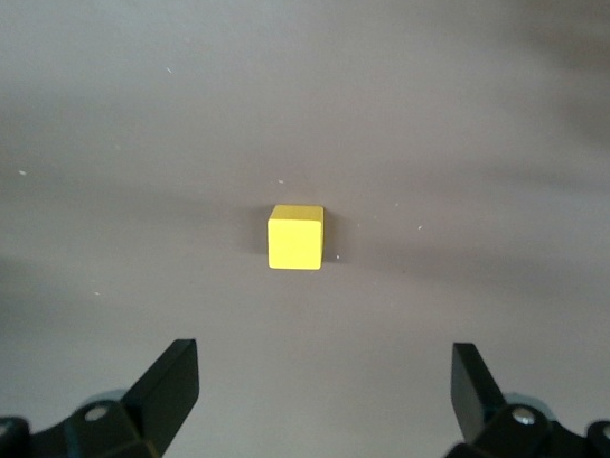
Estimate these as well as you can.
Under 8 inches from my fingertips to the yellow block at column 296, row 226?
No.
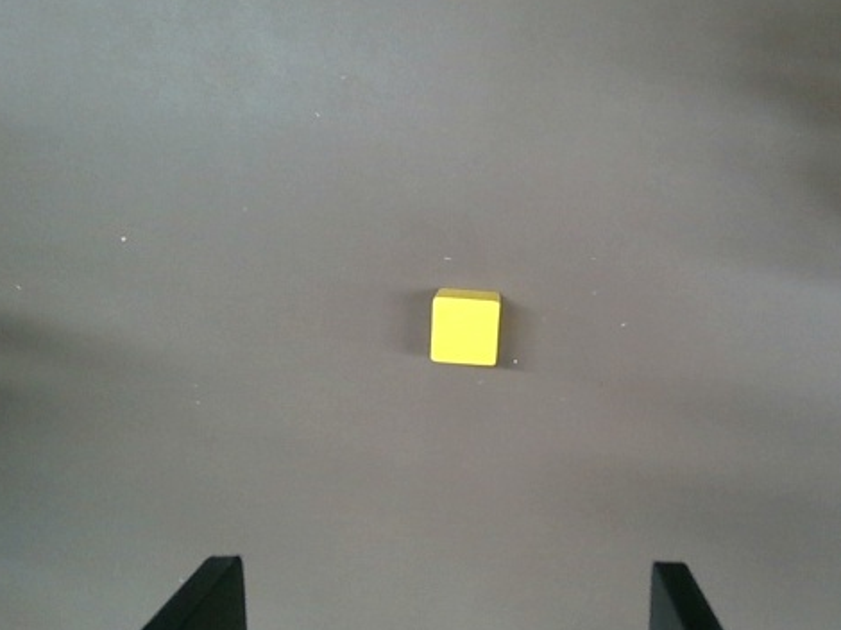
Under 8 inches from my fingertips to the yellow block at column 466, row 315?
No.
